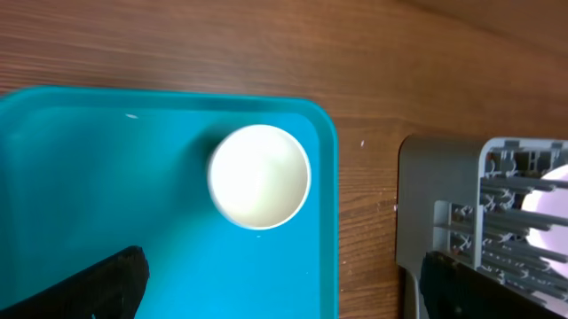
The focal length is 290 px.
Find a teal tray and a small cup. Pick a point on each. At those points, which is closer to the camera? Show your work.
Teal tray: pixel (107, 147), depth ≈ 24.0 cm
Small cup: pixel (259, 171), depth ≈ 21.0 cm
Depths: 21.0 < 24.0
Closer to the camera: small cup
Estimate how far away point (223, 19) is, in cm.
27.5
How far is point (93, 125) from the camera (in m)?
0.235
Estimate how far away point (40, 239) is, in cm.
22.4
